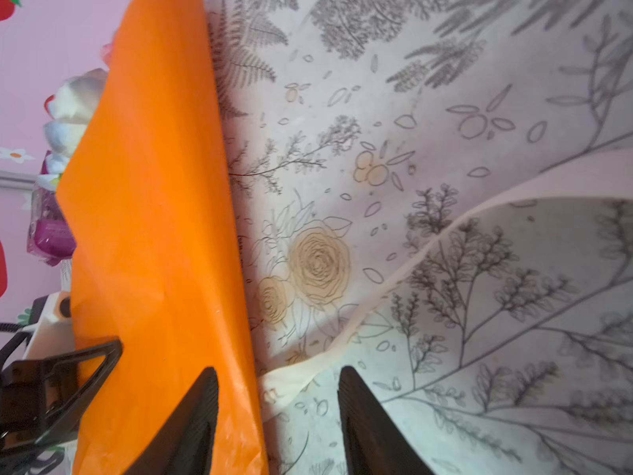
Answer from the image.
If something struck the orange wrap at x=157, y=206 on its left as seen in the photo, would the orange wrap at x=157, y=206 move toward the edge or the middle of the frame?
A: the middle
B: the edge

A

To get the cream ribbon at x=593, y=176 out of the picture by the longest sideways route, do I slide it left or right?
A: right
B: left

B

